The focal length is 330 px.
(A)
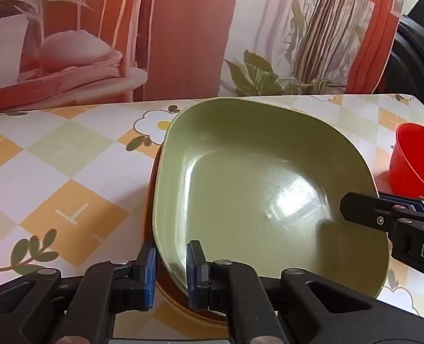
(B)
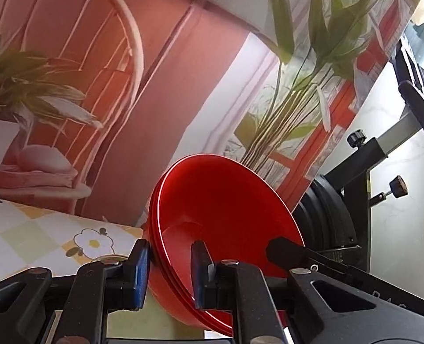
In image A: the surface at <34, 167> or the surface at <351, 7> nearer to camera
surface at <34, 167>
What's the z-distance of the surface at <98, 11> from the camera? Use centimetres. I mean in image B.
32.0
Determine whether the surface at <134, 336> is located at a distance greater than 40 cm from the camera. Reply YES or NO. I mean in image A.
NO.
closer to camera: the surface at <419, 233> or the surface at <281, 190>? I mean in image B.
surface at <281, 190>
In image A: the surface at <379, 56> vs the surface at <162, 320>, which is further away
surface at <379, 56>
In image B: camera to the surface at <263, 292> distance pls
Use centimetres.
8.5
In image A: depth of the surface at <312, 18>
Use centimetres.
43.8
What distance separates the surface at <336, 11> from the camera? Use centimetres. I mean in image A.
44.7
